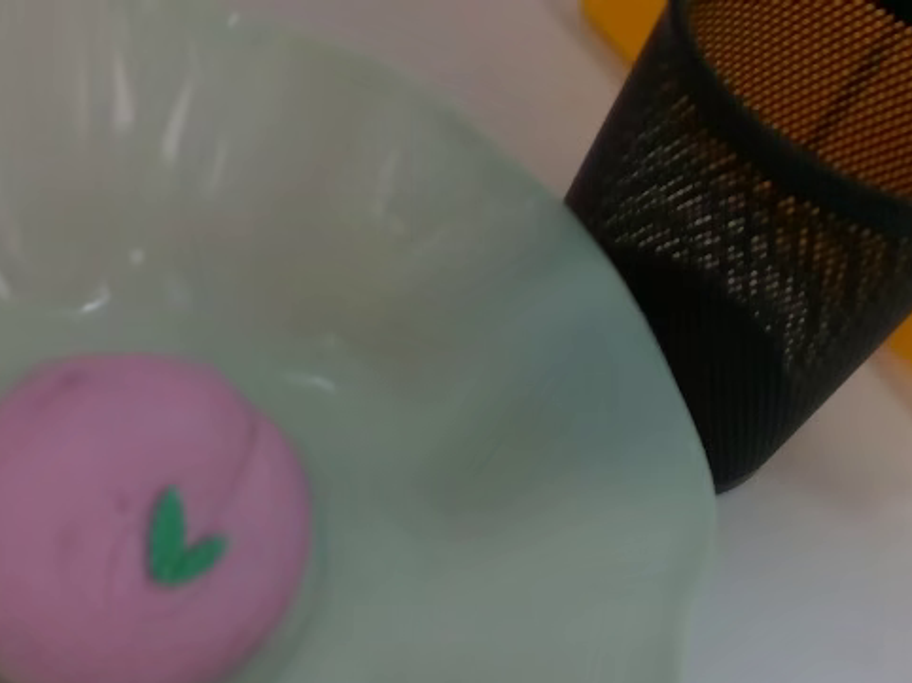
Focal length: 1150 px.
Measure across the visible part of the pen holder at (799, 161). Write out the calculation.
True size ≈ 7.6 cm
Edges: (644, 52), (904, 316)
Size in pixels = √((904 − 644)² + (316 − 52)²) = 371 px
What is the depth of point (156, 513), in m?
0.209
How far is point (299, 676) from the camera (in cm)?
23.5
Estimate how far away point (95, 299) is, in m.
0.269
